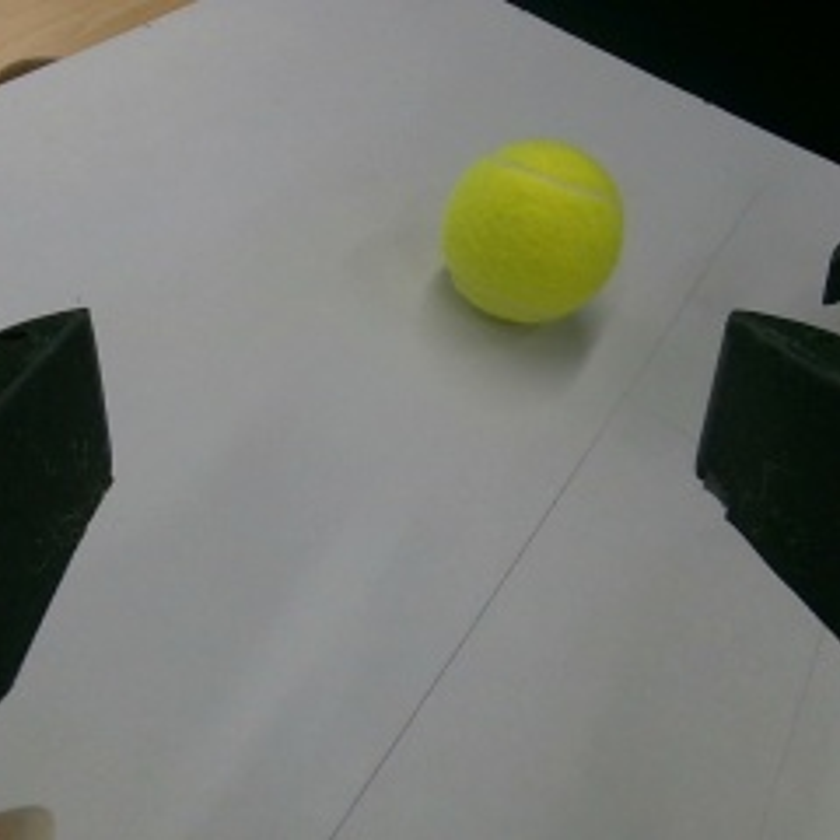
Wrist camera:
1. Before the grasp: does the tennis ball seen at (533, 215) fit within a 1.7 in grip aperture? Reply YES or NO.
NO
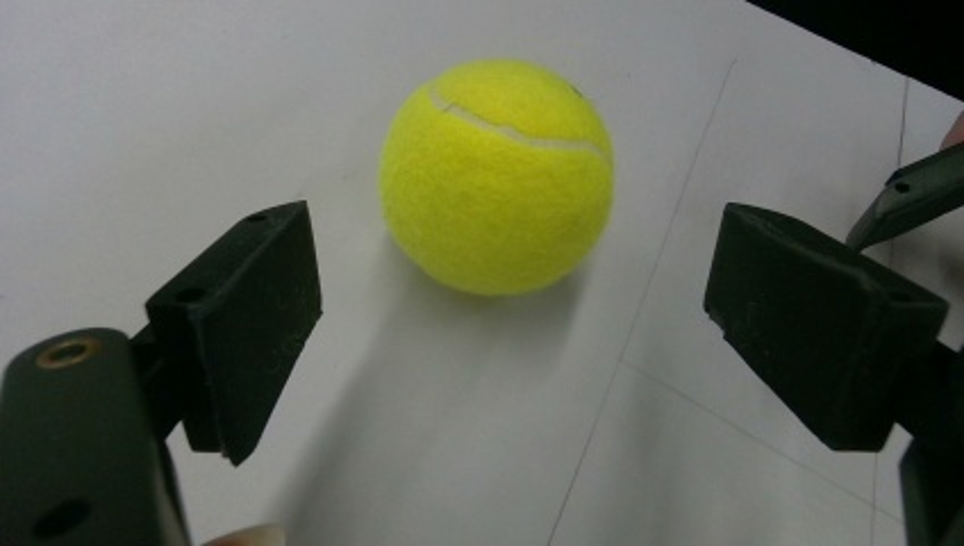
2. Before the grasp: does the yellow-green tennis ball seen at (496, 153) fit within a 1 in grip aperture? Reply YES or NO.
NO
